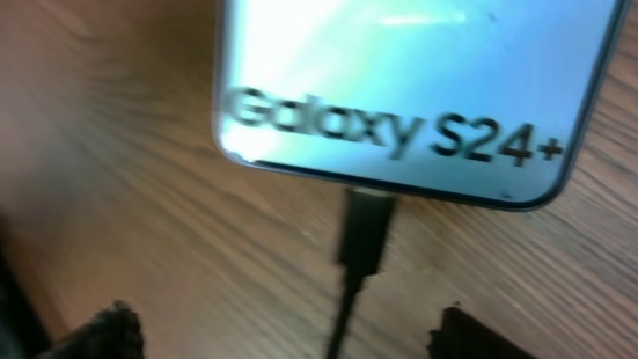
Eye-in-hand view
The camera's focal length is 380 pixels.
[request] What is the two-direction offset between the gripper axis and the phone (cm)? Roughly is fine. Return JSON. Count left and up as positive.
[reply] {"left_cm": -2, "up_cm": 6}
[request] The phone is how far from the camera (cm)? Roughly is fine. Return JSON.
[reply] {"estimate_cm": 7}
